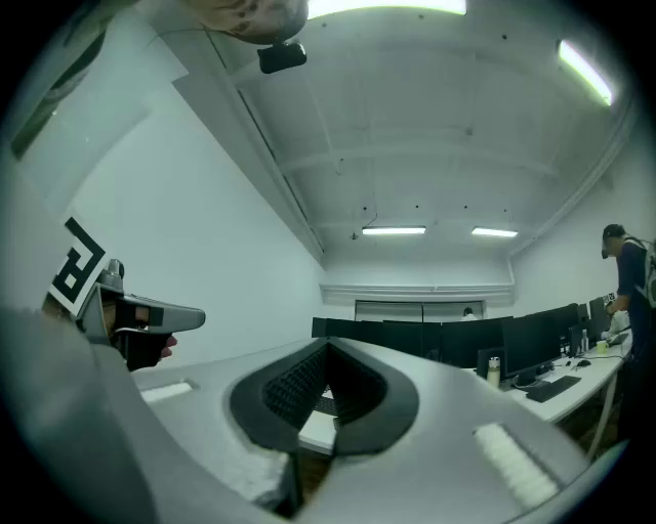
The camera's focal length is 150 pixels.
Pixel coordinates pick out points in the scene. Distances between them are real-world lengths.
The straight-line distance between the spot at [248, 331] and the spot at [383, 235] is 3.5 m.
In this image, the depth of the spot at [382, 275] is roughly 3.8 m.
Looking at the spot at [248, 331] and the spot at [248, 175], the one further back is the spot at [248, 175].
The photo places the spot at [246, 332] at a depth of 1.4 m.
